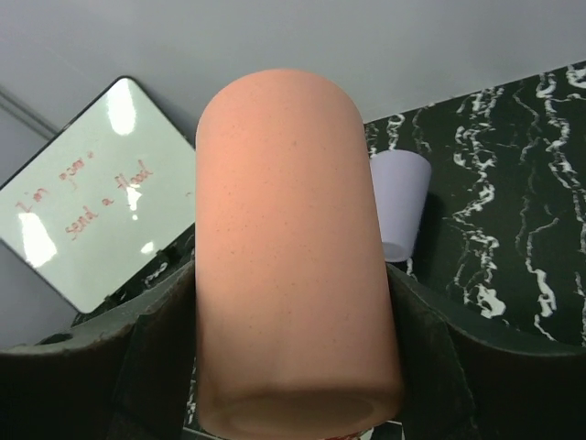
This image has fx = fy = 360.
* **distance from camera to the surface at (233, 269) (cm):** 10.9
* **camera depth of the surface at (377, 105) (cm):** 63.2
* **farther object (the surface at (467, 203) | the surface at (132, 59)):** surface at (132, 59)
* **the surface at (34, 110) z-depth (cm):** 79.0
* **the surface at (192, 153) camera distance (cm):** 70.1
